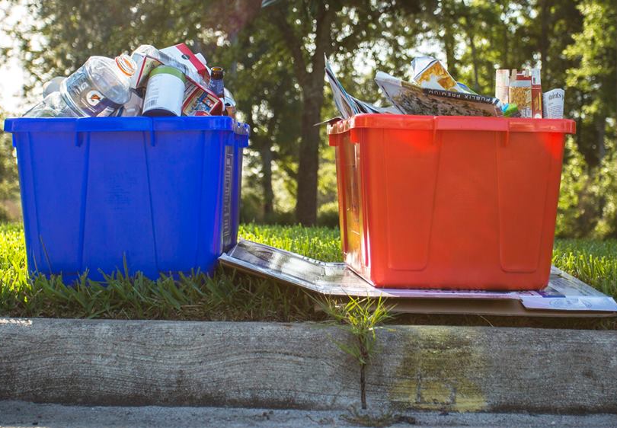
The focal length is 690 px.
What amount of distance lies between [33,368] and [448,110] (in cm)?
195

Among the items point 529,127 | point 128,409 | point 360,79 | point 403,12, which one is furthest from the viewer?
point 360,79

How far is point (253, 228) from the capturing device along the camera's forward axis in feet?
19.9

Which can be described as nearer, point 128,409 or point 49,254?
point 128,409

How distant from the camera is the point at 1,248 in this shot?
4.12m

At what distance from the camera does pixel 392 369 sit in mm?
2514

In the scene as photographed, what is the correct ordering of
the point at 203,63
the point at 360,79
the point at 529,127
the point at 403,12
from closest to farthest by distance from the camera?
the point at 529,127 < the point at 203,63 < the point at 403,12 < the point at 360,79

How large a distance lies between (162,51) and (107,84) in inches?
11.7

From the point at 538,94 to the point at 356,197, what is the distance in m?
0.93

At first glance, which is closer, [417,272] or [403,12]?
[417,272]

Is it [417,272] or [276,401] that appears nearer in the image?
[276,401]

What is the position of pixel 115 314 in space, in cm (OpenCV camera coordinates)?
(-77, 40, 276)

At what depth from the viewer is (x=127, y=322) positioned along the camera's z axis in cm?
258

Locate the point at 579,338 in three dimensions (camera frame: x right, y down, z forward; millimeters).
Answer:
(1004, 462, 2552)

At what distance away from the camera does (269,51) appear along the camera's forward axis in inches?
541

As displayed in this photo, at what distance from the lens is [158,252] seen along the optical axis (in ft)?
10.2

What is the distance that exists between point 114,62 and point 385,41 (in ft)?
33.5

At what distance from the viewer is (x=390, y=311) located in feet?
8.97

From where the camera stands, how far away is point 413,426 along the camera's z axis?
7.50 ft

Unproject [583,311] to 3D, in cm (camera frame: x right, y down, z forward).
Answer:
(108, 38, 271)

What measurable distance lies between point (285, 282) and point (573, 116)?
23.5 metres

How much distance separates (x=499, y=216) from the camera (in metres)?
2.94

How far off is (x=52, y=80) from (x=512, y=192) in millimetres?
2466
